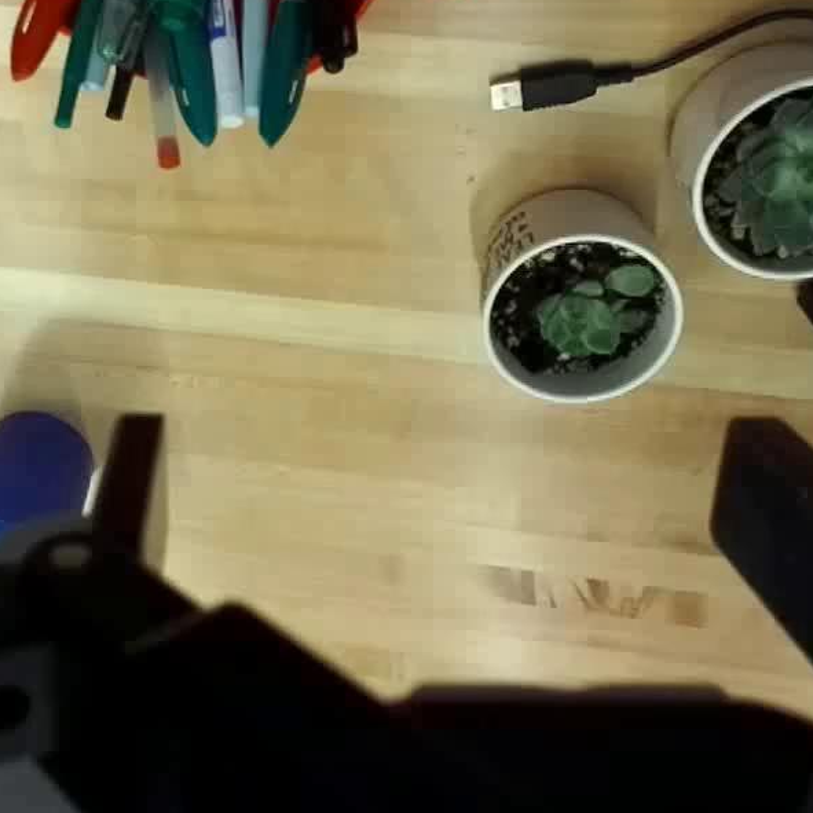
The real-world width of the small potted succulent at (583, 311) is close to 3.1 inches.
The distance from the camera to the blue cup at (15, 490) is 19.6 inches.
